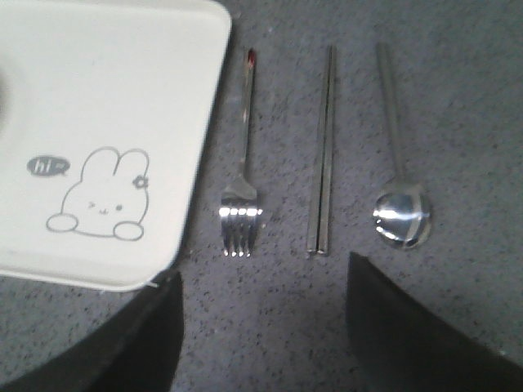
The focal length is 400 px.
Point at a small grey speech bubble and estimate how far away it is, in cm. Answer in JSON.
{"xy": [44, 165], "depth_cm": 29.7}
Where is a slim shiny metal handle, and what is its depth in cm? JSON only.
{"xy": [382, 48], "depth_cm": 33.7}
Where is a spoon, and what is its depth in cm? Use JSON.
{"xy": [402, 216], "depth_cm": 26.7}
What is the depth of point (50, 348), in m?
0.24
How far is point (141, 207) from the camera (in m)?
0.28
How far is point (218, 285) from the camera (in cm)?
25.4
